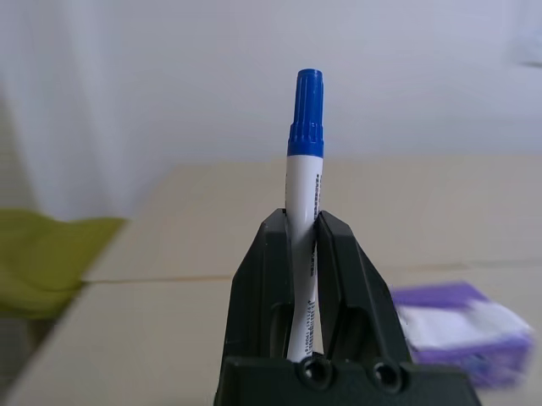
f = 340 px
I want to know how far point (340, 12) is from the camera. No need to be exact. Tell me briefly.
The distance from the camera to point (340, 12) is 0.94m.
What's the straight distance from point (494, 194) over to the blue-capped pen @ (302, 212)? No need to be exact. Tell me briefly.
Point (494, 194) and the blue-capped pen @ (302, 212) are 0.67m apart.
closest to cam between point (342, 308) and the blue-capped pen @ (302, 212)? Tell me briefly.
Between point (342, 308) and the blue-capped pen @ (302, 212), the one closer to the camera is point (342, 308).
What is the depth value of point (369, 68)? No need to be exact. Tell me briefly.
Point (369, 68) has a depth from the camera of 0.99m.
Which one is closer up, point (58, 202) or point (494, 194)? Tell me briefly.
Depth-wise, of point (58, 202) and point (494, 194), the nearer is point (494, 194).
